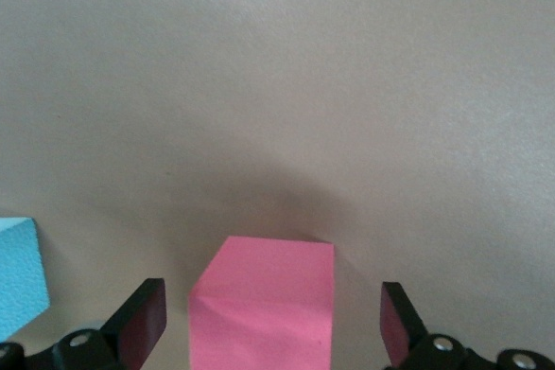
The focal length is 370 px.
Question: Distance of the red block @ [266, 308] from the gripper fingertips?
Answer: approx. 1.9 cm

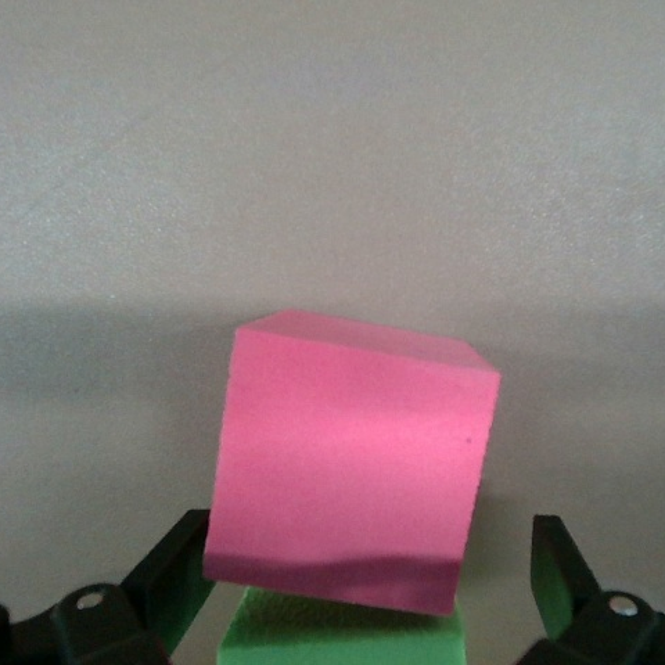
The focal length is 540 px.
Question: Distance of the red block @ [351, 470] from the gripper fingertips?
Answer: approx. 6.0 cm

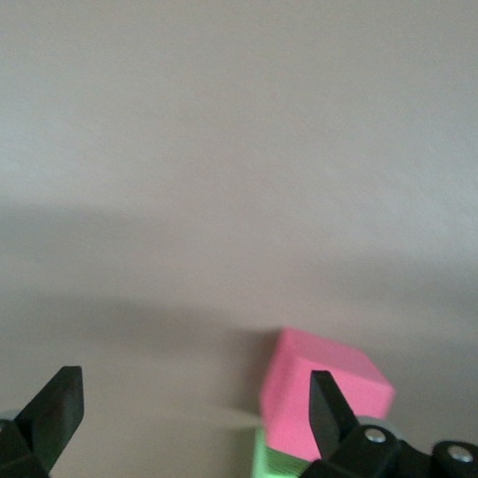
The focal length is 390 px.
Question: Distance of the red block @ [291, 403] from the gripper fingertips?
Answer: approx. 8.5 cm

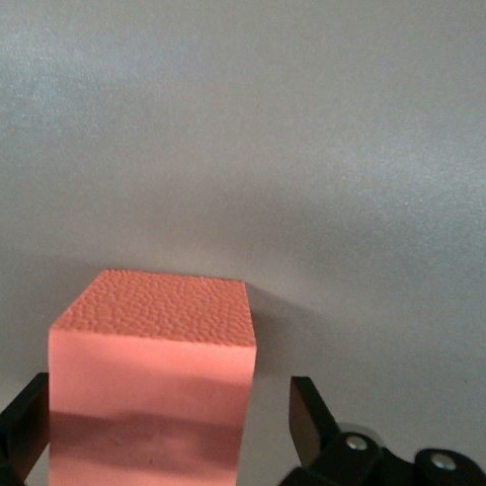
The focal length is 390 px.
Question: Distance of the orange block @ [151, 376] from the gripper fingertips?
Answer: approx. 5.7 cm

